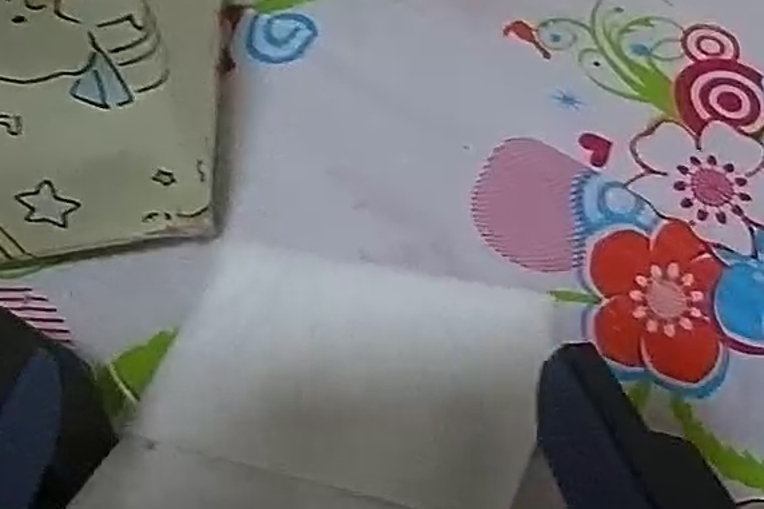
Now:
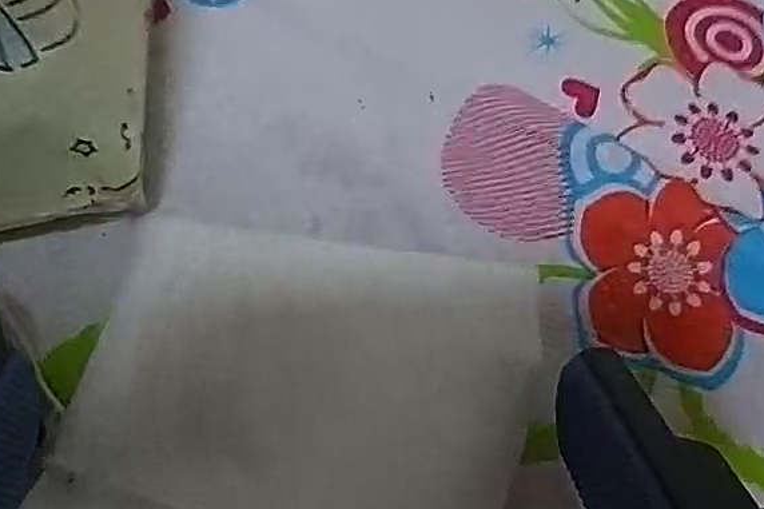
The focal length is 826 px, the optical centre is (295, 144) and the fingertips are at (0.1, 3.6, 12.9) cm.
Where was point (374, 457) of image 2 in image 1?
[407, 440]
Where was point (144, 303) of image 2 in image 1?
[213, 312]
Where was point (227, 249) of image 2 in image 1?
[286, 270]
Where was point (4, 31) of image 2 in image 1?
[105, 74]
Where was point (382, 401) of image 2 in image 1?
[417, 396]
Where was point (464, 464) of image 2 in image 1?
[486, 449]
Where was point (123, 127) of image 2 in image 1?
[199, 163]
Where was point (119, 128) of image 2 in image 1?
[195, 164]
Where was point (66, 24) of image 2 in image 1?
[157, 72]
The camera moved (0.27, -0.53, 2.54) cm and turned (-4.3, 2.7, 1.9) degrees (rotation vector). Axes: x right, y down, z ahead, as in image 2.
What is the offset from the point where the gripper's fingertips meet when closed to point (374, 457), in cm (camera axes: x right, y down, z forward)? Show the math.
Match in image 1: (407, 440)
Lens distortion: large, but it mostly cancels out here
Corrected for the turn = (407, 440) rotated by (4.3, -2.7, -1.9) degrees = (374, 367)
Parallax in y = 367 − 457 = -90 px
Pixels from centre = 367 − 144 = 223 px
Depth = (focal length × move down − pixels from centre × move ahead) / parallax = (826 × (-0.53) − 223 × 2.54) / (-90) = (-437.78 − 566.42) / (-90) = -1004.2 / (-90) = 11.2 cm
Right of the camera ≈ 1.1 cm
Down from the camera ≈ 4.5 cm
From the fingertips = (right, down, depth) − fingertips = (1.1, 4.5, 11.2) − (0.1, 3.6, 12.9) = (1.0, 0.9, -1.7) cm
Between the fingers? yes
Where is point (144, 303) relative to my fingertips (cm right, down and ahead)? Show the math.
Match in image 1: (213, 312)
Lens distortion: small
Corrected for the turn = (213, 312) rotated by (4.3, -2.7, -1.9) degrees = (179, 252)
Parallax in y = 252 − 303 = -51 px
Pixels from centre = 252 − 144 = 108 px
Depth = (focal length × move down − pixels from centre × move ahead) / parallax = (826 × (-0.53) − 108 × 2.54) / (-51) = (-437.78 − 274.32) / (-51) = -712.1 / (-51) = 14.0 cm
Right of the camera = (x − centre x) × depth / focal length = (144 − 295) × 14.0 / 826 = -2.6 cm
Down from the camera = (y − centre y) × depth / focal length = (303 − 144) × 14.0 / 826 = 2.7 cm
From the fingertips = (right, down, depth) − fingertips = (-2.6, 2.7, 14.0) − (0.1, 3.6, 12.9) = (-2.7, -0.9, 1.1) cm
Between the fingers? maybe
